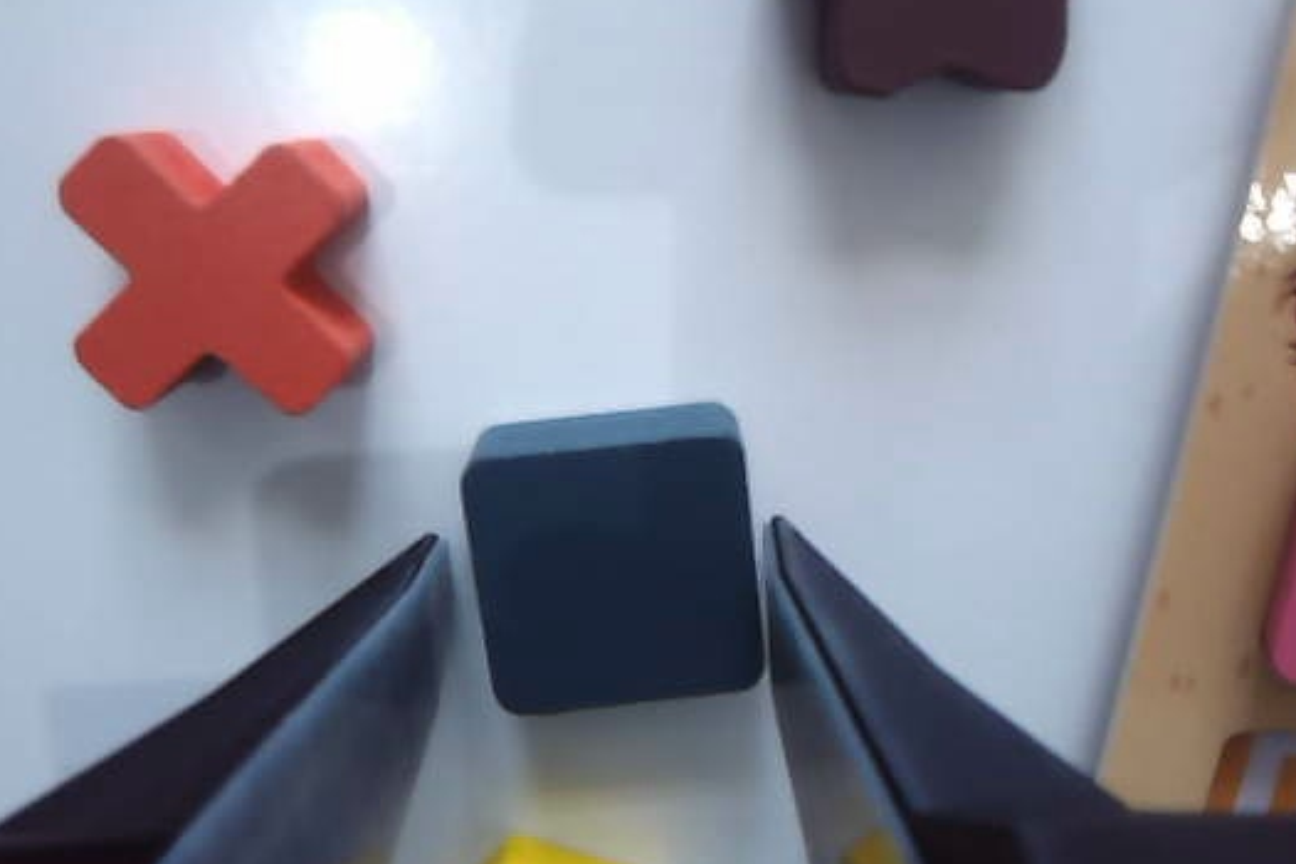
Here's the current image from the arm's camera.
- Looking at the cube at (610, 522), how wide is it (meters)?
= 0.029
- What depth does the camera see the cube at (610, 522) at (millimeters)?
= 117
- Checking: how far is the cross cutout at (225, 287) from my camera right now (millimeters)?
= 114
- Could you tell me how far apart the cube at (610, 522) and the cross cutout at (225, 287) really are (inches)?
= 1.8
